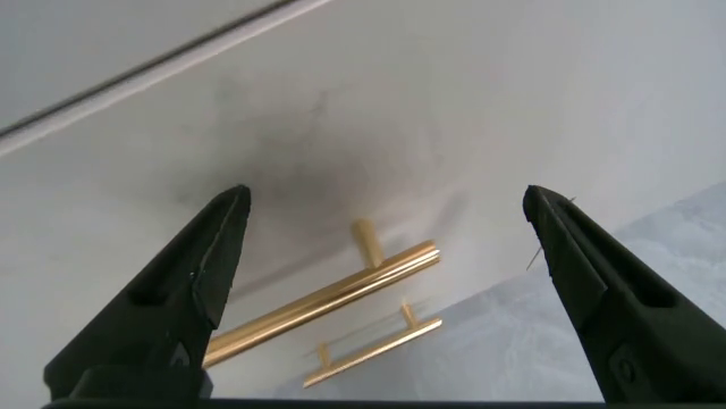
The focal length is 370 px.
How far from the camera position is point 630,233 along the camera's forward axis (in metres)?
0.55

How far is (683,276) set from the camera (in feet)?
1.69

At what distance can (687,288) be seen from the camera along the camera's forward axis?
1.660ft
